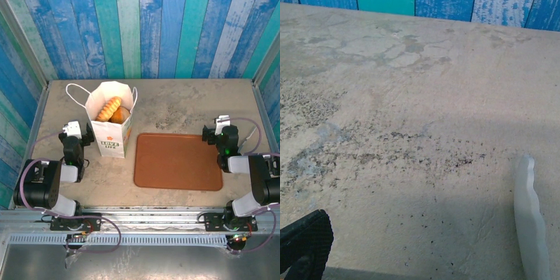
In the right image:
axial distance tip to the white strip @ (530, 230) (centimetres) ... 3.7
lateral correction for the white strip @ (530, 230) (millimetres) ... right by 50
